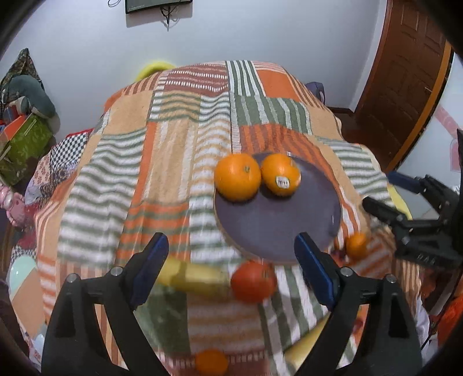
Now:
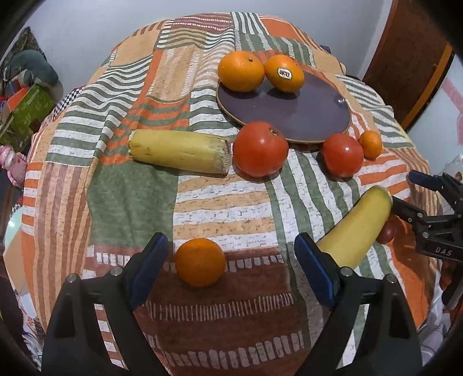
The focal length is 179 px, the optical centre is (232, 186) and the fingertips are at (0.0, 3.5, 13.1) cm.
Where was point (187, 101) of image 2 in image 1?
[185, 211]
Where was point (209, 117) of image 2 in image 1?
[208, 236]
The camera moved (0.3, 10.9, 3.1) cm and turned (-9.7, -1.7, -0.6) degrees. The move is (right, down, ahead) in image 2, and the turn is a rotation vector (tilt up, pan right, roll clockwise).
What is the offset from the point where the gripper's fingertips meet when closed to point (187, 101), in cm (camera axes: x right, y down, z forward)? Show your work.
Same point in image 1: (185, 211)
Lens distortion: too large to triangulate
Depth ≈ 21.8 cm
Right of the camera ≈ -6.1 cm
Down from the camera ≈ -11.6 cm
Offset = (right, down, depth) - fingertips = (-6.1, -11.6, 21.8) - (0.0, 3.5, 13.1) = (-6.1, -15.1, 8.7) cm
Would the fingertips close on that exact spot? no
